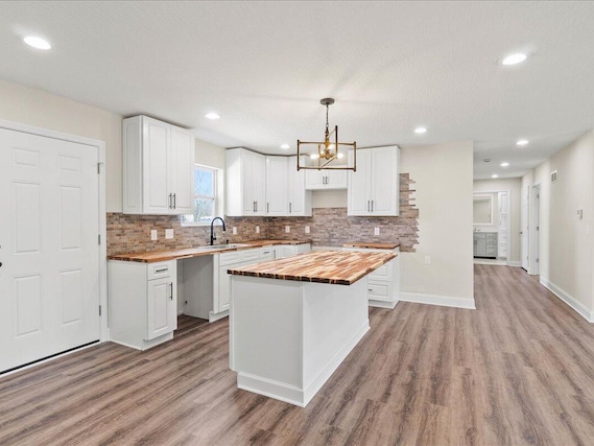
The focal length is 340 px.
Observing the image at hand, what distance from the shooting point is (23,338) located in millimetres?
2778

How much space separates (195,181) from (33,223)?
231 centimetres

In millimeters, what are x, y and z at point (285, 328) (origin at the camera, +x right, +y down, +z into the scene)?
(-82, 727, 2356)

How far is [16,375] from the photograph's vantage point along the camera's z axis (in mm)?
2662

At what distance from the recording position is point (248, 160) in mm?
5460

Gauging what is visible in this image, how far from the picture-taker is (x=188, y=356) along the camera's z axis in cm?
312

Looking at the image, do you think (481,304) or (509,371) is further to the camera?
(481,304)

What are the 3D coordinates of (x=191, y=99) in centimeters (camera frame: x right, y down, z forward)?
(-100, -117, 319)

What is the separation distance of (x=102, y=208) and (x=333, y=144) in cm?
242

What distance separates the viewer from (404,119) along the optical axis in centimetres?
389

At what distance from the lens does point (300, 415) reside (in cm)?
222

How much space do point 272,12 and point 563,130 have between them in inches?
168

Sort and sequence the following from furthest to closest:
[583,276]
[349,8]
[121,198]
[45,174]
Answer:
[583,276]
[121,198]
[45,174]
[349,8]

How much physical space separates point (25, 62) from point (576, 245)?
6.52 meters

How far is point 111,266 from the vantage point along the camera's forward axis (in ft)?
11.4

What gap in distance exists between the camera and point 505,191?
9.48 m

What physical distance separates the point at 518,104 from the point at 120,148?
4100mm

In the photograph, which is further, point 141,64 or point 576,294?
point 576,294

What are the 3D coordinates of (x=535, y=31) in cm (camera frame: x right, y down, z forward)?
(141, -114, 209)

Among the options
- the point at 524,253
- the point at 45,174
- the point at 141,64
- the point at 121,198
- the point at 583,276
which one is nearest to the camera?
the point at 141,64

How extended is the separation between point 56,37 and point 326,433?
292 cm

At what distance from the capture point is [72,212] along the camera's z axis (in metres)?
3.14

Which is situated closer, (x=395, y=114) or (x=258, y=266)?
(x=258, y=266)
